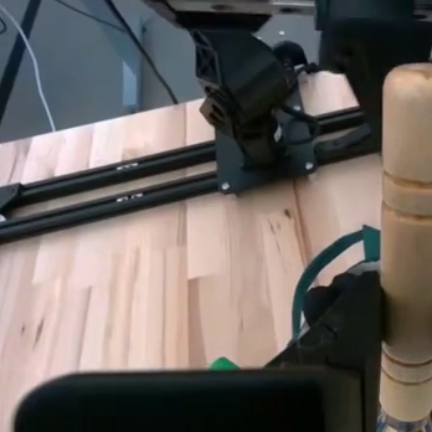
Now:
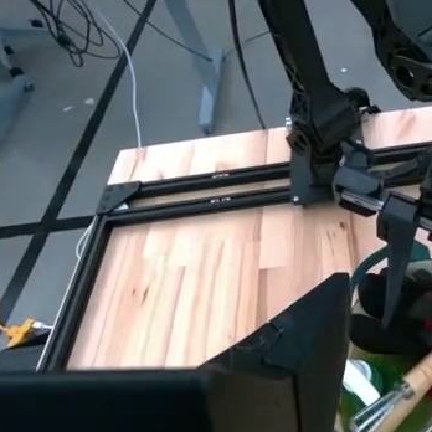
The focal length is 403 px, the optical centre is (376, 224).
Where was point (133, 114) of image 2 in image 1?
[41, 102]
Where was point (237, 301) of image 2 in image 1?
[163, 324]
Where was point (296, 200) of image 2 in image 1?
[225, 188]
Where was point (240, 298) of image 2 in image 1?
[166, 320]
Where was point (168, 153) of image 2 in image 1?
[58, 143]
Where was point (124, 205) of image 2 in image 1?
[0, 217]
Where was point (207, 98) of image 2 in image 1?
[129, 75]
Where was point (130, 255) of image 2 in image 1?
[16, 281]
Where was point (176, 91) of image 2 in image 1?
[92, 70]
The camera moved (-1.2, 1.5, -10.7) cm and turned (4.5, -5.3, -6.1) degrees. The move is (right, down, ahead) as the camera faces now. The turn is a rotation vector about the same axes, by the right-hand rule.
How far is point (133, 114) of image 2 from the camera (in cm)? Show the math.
In image 1: (41, 102)
Lens distortion: too large to triangulate
Depth by eye ≈ 221.9 cm
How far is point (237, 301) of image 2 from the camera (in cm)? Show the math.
In image 1: (163, 324)
Lens distortion: small
With the camera's turn undone = (163, 324) rotated by (-4.5, 5.3, 6.1) degrees = (194, 332)
Parallax in x = 194 − 237 = -43 px
Pixels from centre = 194 − 376 = -182 px
Depth = (focal length × move right − pixels from centre × move ahead) / parallax = (403 × (-1.2) − (-182) × (-10.7)) / (-43) = (-483.6 − 1947.4) / (-43) = -2431 / (-43) = 56.5 cm
